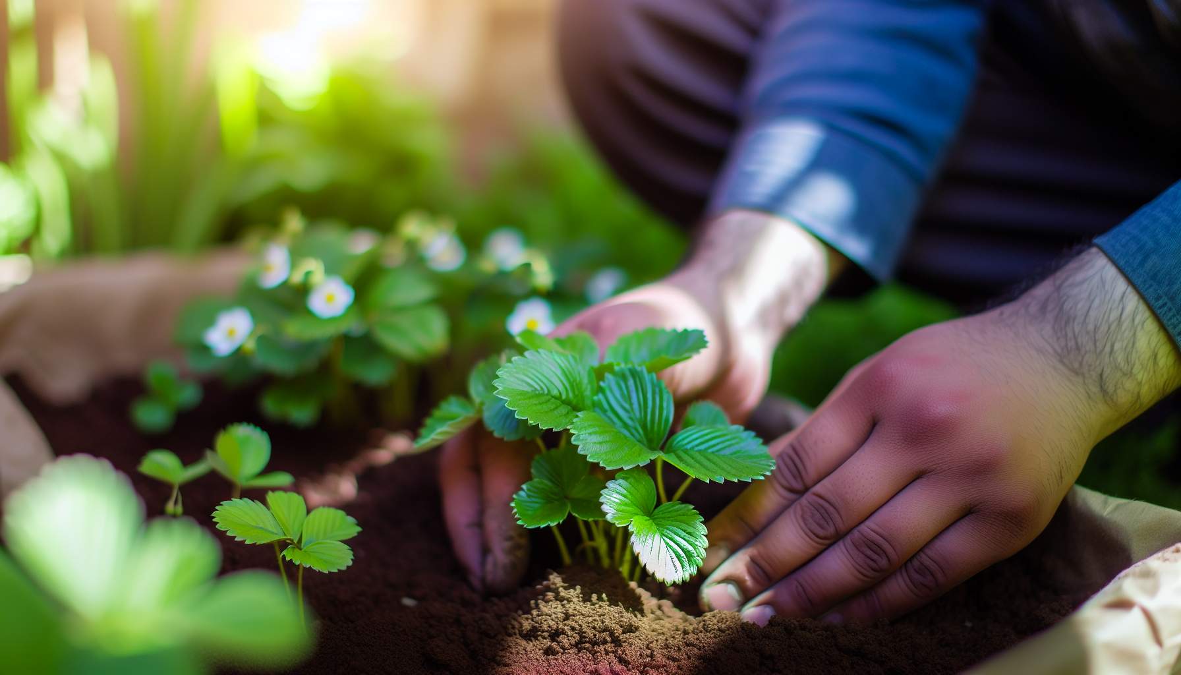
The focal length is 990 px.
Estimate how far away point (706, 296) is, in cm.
48.1
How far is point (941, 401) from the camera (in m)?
0.39
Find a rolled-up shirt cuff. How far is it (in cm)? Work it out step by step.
Location: (823, 188)
Opposite edges: (731, 150), (908, 223)
Span in the image = √((908 − 731)² + (223 − 150)²) = 191 px
Real span ≈ 10.4 cm
Depth = focal length × real span / span in the image = 990 × 10.4 / 191 = 53.9 cm
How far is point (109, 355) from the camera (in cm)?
65.2
